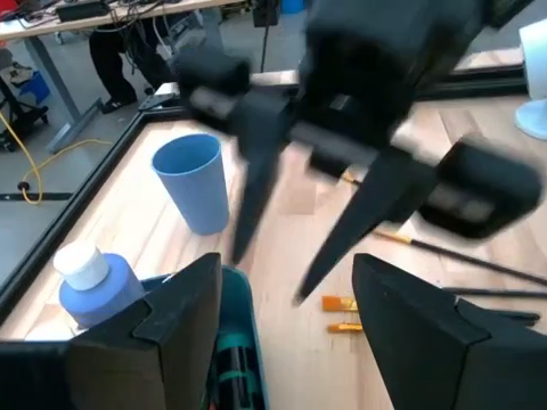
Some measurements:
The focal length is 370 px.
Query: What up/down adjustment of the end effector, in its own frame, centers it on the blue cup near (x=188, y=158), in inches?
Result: Down by 1.6 in.
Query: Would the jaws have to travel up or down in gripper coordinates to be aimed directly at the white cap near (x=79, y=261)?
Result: Down.
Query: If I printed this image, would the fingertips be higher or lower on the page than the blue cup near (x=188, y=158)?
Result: Lower.
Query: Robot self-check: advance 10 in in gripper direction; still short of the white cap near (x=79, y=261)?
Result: No.
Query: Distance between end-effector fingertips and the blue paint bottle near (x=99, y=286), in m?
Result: 0.173 m.
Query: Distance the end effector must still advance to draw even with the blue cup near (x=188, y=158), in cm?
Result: 34.5 cm.
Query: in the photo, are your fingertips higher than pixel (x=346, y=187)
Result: No.
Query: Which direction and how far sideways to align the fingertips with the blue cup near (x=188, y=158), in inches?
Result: Left by 3.7 in.
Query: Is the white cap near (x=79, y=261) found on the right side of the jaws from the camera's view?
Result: No.
